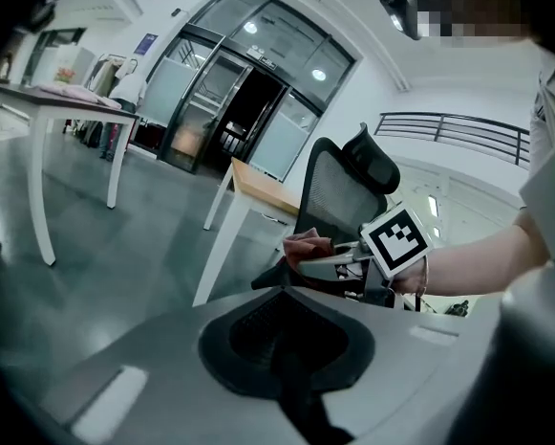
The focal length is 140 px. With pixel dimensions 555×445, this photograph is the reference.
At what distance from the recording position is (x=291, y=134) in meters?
2.772

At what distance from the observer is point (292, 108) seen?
2.522m

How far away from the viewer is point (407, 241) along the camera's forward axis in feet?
0.424

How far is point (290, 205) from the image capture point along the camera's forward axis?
46.0 centimetres

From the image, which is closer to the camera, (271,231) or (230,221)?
(230,221)

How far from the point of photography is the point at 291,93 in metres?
2.349

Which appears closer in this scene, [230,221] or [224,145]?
[230,221]

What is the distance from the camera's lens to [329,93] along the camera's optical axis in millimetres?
2511

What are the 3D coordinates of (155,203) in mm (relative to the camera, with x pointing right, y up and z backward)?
(-1235, 189, -1213)

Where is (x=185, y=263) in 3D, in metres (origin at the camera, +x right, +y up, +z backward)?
(-0.638, -0.287, -0.898)

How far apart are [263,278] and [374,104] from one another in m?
4.365

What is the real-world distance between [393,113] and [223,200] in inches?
167.12

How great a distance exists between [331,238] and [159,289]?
3.014ft

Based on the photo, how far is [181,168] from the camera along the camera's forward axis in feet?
7.910

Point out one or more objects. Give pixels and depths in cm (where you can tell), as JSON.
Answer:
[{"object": "white table", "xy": [53, 104]}, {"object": "chair", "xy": [345, 191], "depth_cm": 47.5}]

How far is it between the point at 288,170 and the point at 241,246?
227.2 cm

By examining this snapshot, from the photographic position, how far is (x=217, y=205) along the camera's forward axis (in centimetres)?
129.1

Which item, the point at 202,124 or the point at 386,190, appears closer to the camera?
the point at 386,190
